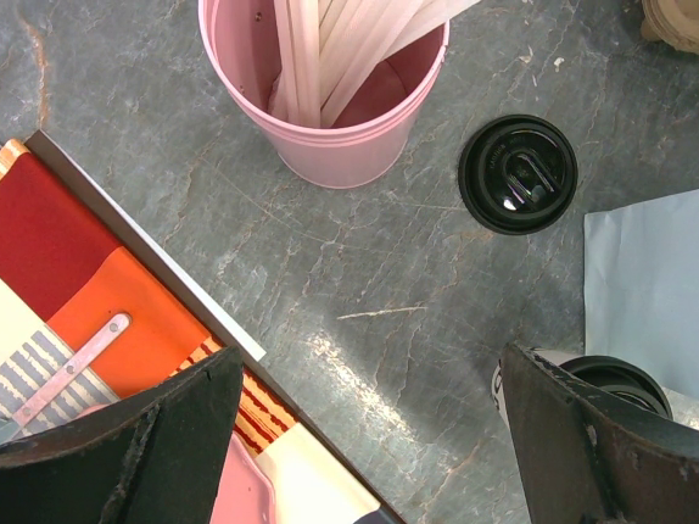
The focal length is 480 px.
the black lid at pixel [519, 165] left/right of gripper: right
forward reach from the jaw tips to the black lid at pixel [519, 165]: 21.2 cm
